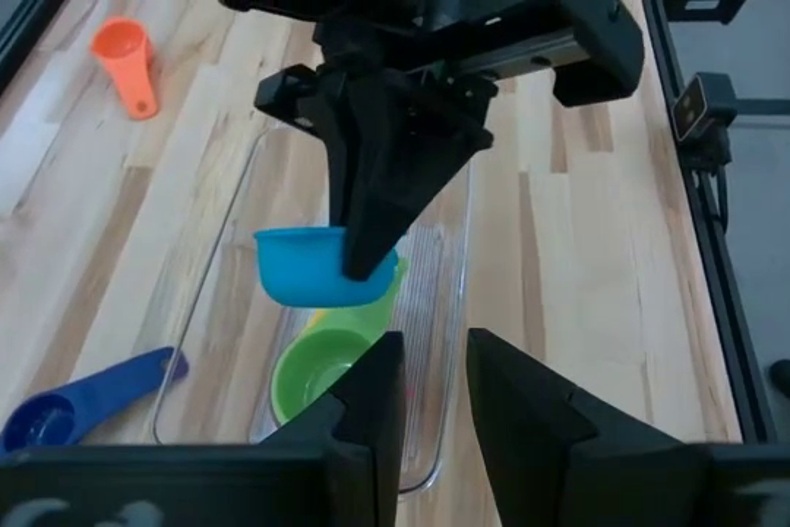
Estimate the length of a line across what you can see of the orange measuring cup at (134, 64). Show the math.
Actual size: about 4.9 cm
Endpoints: (112, 78), (151, 55)
Size in pixels = sqrt((151 - 112)^2 + (78 - 55)^2) = 45 px
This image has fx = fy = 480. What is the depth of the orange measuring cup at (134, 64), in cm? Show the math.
Distance = focal length * actual size / size in pixels = 480 * 4.9 / 45 = 52.3 cm
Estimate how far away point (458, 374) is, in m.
0.357
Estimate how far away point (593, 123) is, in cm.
45.5
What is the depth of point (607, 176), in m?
0.427
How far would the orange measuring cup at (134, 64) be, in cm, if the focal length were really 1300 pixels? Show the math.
Distance = focal length * actual size / size in pixels = 1300 * 4.9 / 45 = 141.6 cm
